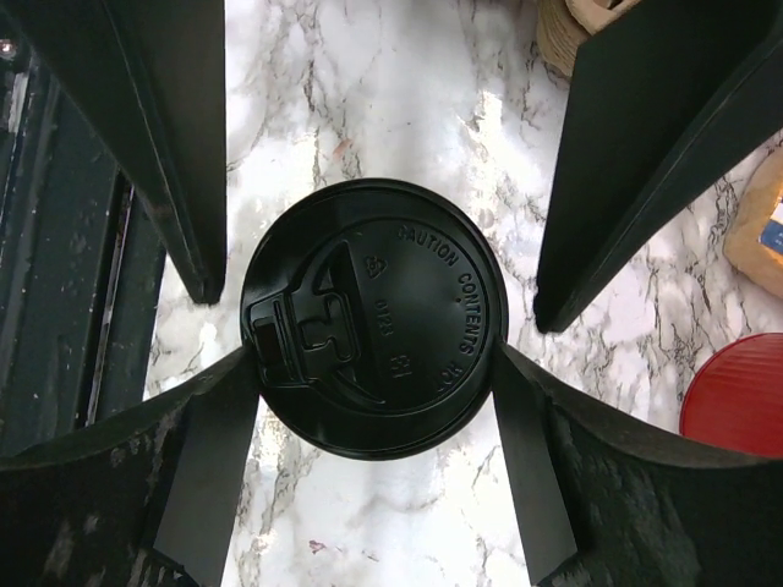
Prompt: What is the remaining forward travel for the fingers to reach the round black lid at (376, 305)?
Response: 8 millimeters

